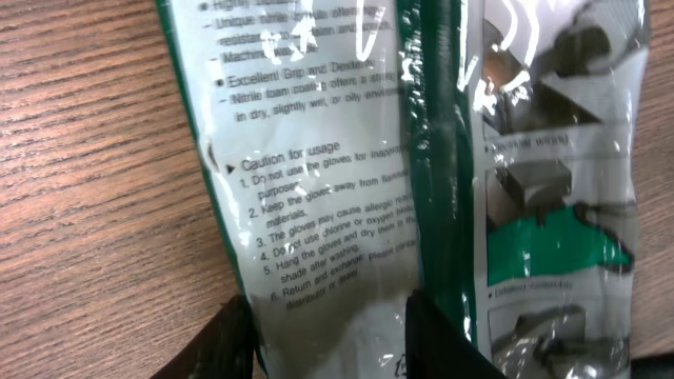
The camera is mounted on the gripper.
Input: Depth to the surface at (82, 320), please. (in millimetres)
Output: Maybe 89 millimetres.
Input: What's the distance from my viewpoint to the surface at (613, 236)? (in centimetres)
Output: 13 centimetres, roughly.
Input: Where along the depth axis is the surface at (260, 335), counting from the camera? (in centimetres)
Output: The depth is 9 centimetres.
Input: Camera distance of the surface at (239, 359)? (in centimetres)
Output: It's roughly 8 centimetres from the lens.
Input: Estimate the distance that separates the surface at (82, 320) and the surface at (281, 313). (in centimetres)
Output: I get 5 centimetres.
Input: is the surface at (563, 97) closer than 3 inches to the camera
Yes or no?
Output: No.
